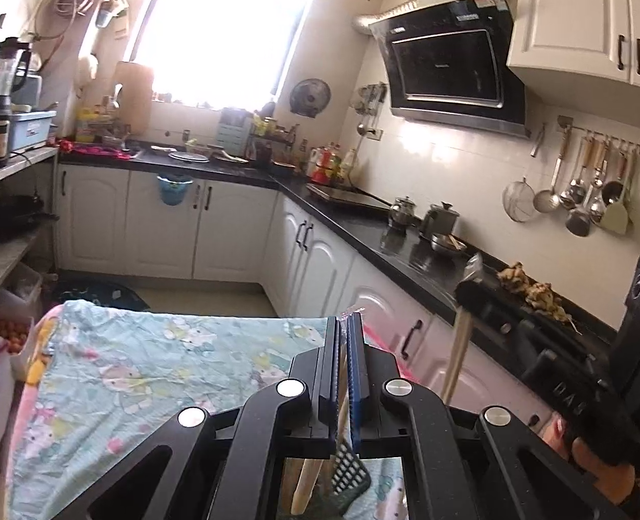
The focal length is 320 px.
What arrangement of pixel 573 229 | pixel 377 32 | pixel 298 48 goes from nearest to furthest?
pixel 573 229 → pixel 377 32 → pixel 298 48

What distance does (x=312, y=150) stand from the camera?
2143mm

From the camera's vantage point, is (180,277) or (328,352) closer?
(328,352)

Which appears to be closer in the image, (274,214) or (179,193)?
(179,193)

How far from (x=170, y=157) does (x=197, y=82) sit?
2.202 ft

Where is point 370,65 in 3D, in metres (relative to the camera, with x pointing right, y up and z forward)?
(0.355, 1.440, 1.998)

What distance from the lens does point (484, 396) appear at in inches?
23.05

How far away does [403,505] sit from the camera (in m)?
0.353

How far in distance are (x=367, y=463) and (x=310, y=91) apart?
7.317 ft

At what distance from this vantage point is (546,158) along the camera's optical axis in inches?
36.73

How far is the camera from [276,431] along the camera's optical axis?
65mm

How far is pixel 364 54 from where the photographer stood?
2.067m

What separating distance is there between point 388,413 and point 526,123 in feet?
4.178

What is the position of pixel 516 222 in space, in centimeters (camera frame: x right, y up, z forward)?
(77.4, 14.4, 106.7)

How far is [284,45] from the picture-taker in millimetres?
1907

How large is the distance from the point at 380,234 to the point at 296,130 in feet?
4.356

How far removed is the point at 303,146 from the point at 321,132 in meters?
0.190

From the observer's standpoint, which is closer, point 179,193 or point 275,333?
point 275,333

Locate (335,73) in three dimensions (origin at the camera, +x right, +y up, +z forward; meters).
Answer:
(0.096, 1.387, 2.060)

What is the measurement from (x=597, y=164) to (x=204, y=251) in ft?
6.199

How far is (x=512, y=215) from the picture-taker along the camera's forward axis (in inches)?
41.96

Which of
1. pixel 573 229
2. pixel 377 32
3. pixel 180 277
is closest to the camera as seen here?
pixel 573 229

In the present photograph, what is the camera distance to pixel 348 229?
1099mm
